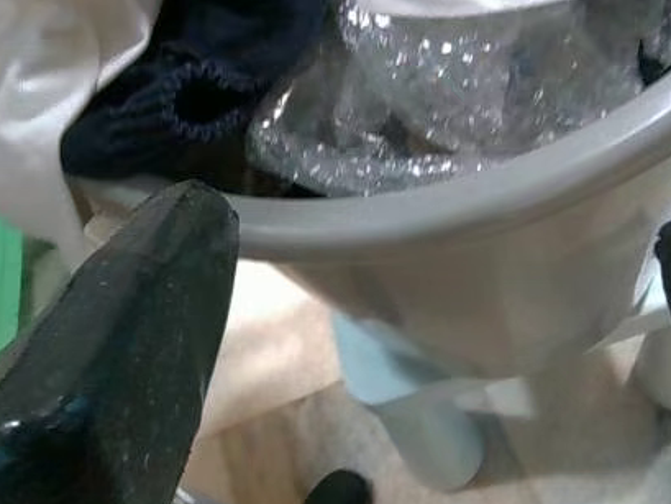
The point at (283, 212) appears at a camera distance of 18.1 cm.
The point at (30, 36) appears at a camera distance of 19.1 cm.
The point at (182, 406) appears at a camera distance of 8.3 cm.
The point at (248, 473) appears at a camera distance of 80.9 cm.
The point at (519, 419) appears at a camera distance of 70.5 cm.
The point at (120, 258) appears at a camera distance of 7.8 cm.
